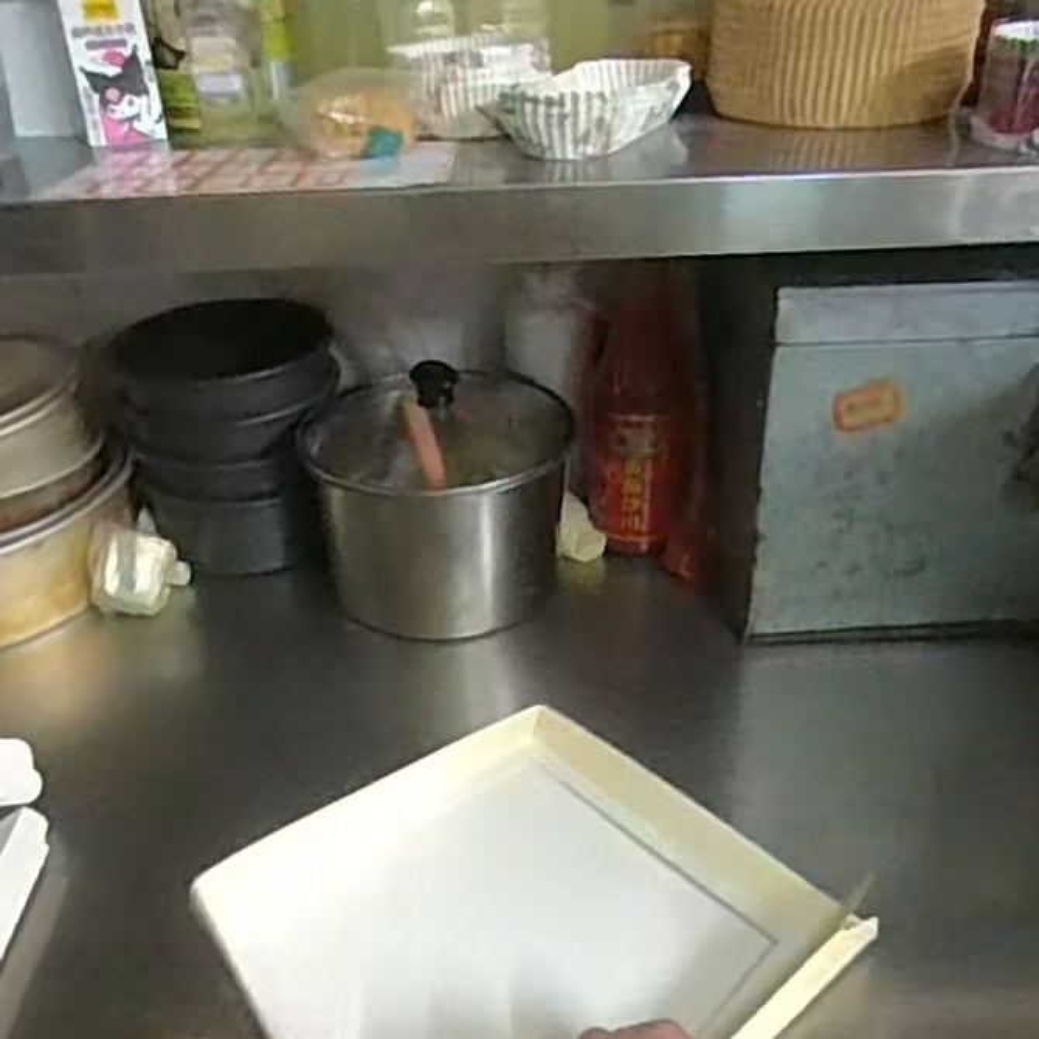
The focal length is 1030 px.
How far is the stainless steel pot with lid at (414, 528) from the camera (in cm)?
77.3
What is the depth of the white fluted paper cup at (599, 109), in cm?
58.0
